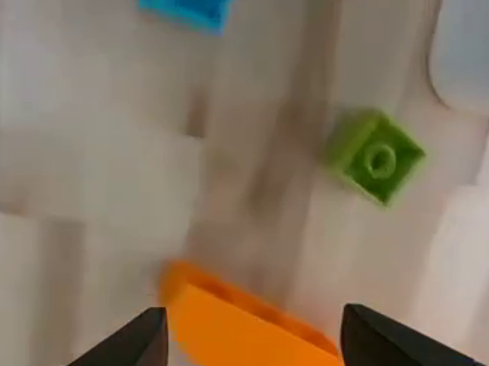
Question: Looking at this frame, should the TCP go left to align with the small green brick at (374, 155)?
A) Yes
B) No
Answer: B

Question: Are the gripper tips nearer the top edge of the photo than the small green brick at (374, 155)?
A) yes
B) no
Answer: B

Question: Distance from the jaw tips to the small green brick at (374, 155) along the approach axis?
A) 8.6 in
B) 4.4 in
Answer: B

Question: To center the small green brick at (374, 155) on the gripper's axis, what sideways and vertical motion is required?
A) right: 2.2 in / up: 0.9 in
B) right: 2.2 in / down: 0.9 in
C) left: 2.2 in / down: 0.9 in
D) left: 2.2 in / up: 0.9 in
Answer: A

